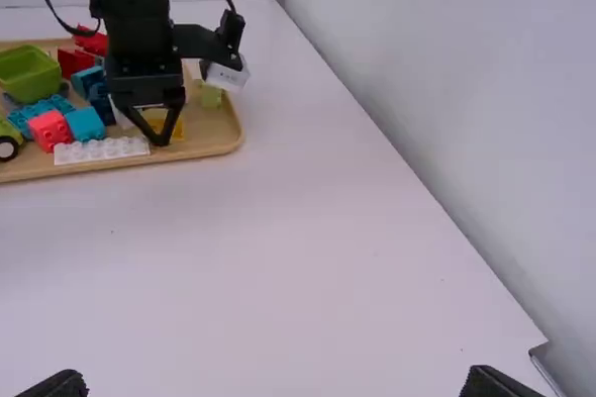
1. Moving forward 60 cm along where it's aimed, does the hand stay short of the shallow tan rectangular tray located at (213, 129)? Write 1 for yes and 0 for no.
0
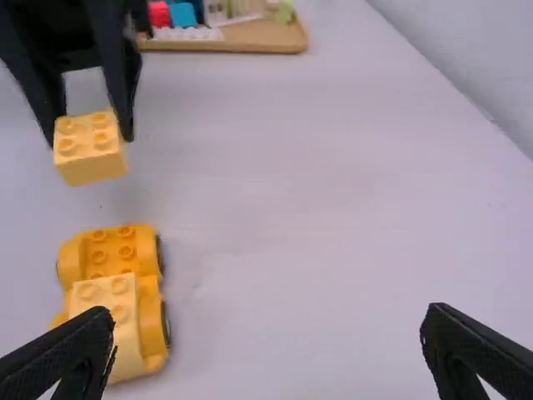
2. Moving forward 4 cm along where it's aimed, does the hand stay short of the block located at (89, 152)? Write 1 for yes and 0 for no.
1
